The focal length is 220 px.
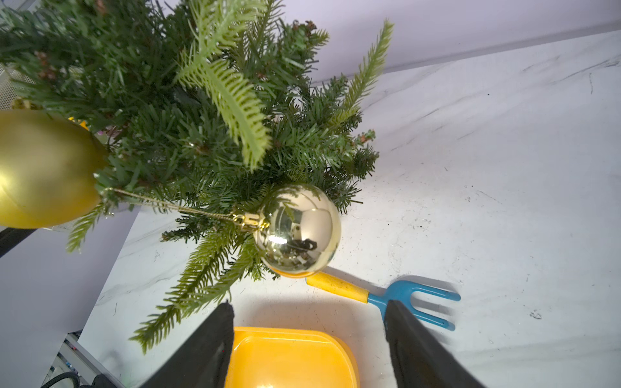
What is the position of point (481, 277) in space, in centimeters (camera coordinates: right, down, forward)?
(23.1, 10.9, 28.8)

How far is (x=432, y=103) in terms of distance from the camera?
1.352 ft

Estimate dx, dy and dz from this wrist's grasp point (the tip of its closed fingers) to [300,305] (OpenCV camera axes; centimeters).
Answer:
(-1.2, 13.2, 27.5)

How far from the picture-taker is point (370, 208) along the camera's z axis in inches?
15.16

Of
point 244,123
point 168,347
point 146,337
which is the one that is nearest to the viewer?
point 244,123

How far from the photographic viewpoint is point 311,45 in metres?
0.14

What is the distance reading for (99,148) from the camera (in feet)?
0.40

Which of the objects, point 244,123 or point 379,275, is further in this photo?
point 379,275

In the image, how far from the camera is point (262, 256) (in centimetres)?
13.3

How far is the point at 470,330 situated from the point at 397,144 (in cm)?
28.3

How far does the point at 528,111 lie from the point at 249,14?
44.9 cm

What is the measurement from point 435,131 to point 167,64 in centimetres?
40.7

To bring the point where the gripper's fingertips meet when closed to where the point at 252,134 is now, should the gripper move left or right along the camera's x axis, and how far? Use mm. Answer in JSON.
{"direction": "left", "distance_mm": 18}

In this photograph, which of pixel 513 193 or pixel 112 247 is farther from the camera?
pixel 112 247

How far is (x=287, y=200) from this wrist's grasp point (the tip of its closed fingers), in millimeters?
63

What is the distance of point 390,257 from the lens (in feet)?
1.12

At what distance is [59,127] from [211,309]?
1.375 feet

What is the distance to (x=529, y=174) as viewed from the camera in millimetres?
308

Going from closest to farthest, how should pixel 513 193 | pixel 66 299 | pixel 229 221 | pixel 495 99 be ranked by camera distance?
pixel 229 221
pixel 513 193
pixel 495 99
pixel 66 299

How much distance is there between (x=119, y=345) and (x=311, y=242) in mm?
646

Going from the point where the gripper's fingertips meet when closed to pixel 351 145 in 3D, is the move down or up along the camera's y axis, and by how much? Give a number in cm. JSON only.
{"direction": "up", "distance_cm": 7.9}

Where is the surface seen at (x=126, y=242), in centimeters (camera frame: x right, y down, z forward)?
(-53.9, 14.8, 64.9)

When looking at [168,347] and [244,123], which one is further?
[168,347]

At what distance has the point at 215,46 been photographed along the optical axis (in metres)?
0.10

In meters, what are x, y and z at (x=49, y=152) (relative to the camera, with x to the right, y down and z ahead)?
(-0.125, -0.017, 0.105)

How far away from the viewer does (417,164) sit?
0.38 m

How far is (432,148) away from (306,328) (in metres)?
0.35
